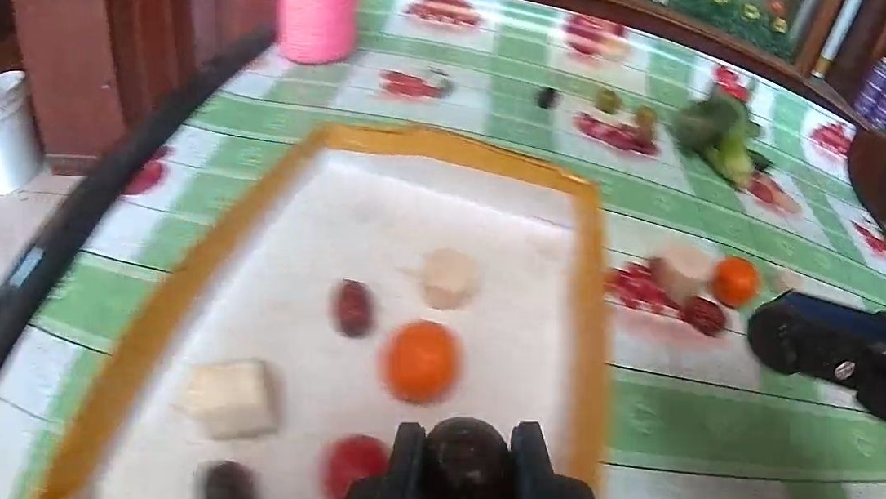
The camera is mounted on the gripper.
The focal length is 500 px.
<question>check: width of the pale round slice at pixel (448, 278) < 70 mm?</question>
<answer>Yes.</answer>
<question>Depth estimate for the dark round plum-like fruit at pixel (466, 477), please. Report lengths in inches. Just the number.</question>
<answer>4.1</answer>
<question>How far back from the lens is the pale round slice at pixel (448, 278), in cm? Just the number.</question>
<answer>25.9</answer>
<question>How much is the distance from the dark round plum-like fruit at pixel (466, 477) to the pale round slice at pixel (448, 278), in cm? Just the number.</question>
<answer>16.3</answer>
